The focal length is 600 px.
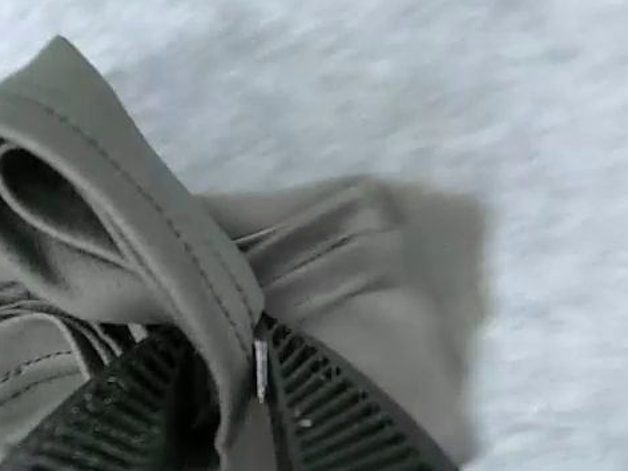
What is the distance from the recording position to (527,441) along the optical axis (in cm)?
25.0

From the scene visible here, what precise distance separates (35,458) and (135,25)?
151mm

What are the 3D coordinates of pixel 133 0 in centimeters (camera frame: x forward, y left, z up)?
(19.2, 5.9, 7.7)

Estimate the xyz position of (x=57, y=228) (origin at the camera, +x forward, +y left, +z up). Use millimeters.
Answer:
(120, 52, 1)

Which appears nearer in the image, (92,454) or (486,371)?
(92,454)

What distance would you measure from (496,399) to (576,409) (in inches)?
1.44

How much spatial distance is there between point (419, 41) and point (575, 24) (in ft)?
0.22

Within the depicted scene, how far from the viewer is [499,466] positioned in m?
0.25

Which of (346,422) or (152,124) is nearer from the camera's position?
(346,422)

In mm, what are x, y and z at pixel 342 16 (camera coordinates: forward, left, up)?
(214, -10, 77)

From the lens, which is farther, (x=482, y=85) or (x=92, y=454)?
(x=482, y=85)

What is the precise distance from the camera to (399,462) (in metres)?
0.09

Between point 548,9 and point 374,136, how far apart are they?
0.280ft

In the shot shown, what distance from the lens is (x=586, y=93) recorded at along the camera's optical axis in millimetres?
248

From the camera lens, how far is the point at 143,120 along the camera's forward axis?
0.641 ft

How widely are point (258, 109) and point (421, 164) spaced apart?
0.06m

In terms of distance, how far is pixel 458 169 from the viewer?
0.23m

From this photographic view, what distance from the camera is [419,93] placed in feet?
0.74

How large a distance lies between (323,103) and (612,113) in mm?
121

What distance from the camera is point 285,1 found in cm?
20.7

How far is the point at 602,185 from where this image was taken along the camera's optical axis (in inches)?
9.99
